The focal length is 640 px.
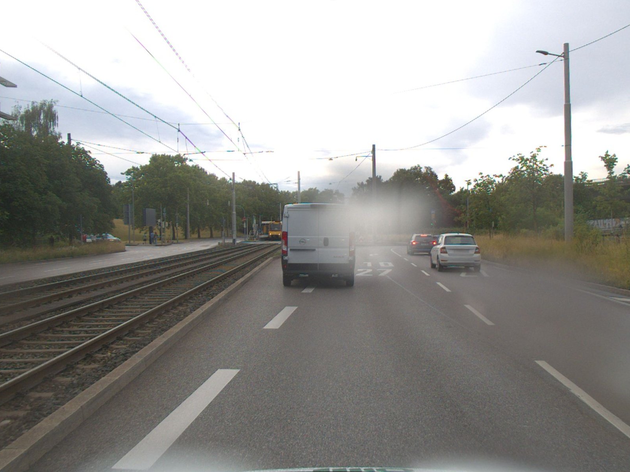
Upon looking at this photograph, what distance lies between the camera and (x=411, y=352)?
25.2ft

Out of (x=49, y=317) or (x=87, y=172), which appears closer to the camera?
(x=49, y=317)

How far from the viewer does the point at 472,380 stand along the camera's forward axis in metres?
6.28

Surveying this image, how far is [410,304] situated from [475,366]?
5.55 metres

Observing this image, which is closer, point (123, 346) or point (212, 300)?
point (123, 346)

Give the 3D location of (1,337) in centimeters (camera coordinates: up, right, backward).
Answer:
(-137, -444, -914)

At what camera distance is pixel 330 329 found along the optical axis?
945 centimetres

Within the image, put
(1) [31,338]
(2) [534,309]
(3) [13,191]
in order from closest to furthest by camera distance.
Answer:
(1) [31,338], (2) [534,309], (3) [13,191]

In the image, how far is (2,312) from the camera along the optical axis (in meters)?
12.5

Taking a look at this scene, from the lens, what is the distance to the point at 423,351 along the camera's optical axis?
777 centimetres

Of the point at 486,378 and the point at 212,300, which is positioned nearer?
the point at 486,378

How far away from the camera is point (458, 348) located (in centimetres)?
788

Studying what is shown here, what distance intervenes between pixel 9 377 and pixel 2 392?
1.06 metres

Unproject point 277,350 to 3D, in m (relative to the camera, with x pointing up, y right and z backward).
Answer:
(-1.34, -0.45, -7.81)

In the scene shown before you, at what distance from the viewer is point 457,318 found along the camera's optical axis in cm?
1059

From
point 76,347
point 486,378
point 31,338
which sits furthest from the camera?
point 31,338

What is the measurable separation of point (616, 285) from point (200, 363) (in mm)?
13240

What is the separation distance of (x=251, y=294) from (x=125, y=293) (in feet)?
10.4

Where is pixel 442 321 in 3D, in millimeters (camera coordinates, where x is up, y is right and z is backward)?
(-1304, 2042, -10127)

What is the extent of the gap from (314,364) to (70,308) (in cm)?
775

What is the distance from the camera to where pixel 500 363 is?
7.12 m

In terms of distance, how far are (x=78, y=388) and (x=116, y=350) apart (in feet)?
5.72

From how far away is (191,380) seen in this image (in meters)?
6.36
